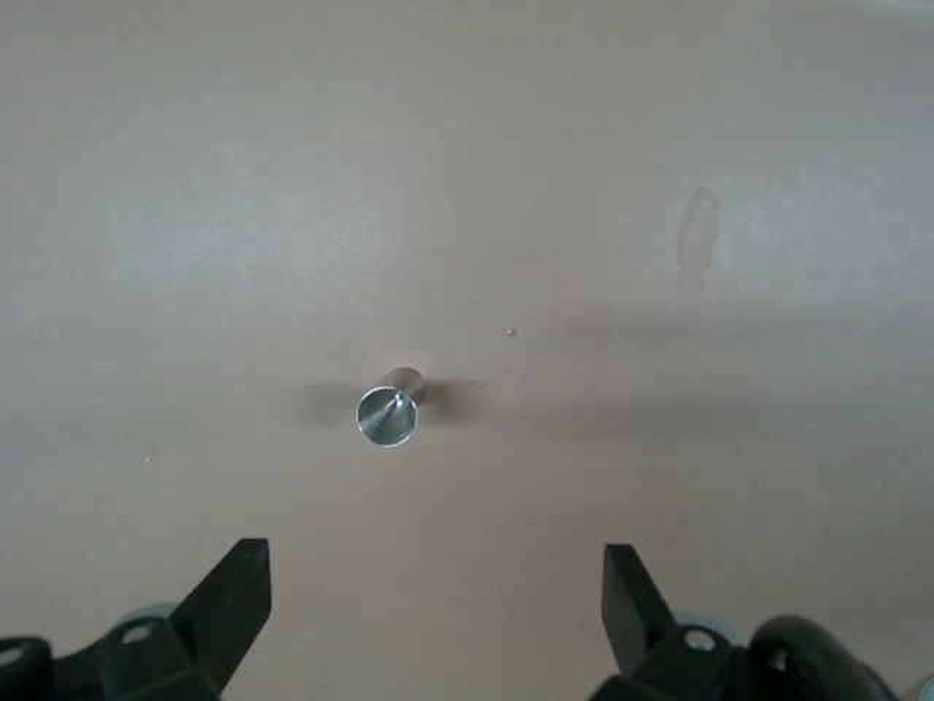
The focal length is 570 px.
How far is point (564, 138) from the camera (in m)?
0.53
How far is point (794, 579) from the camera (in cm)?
59.5
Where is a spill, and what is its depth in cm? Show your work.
Position in the image: (695, 240)
Opposite edges: (680, 300), (708, 190)
Apparent span = √((708 - 680)² + (300 - 190)²) = 114 px
Actual span ≈ 10.8 cm
Depth = focal length × actual span / apparent span = 570 × 10.8 / 114 = 54.0 cm
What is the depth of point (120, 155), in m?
0.53
